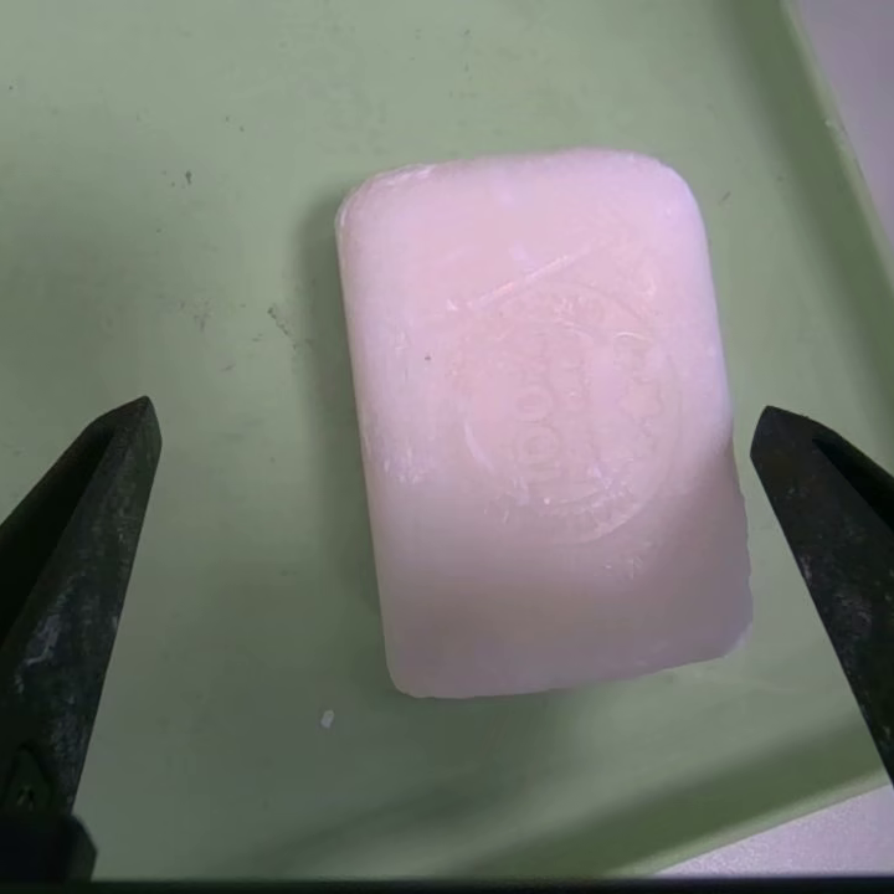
How far does the soap extend at its longest?
a. 0.144 metres b. 0.084 metres
=> b
Tell me if the soap would slide into a 0.09 metres opening without touching the sides.
a. No b. Yes
=> b
Depth estimate for the soap, please.
a. 0.048 metres b. 0.029 metres c. 0.077 metres d. 0.125 metres
=> d
Depth to the tray, please.
a. 0.152 metres b. 0.224 metres
=> a
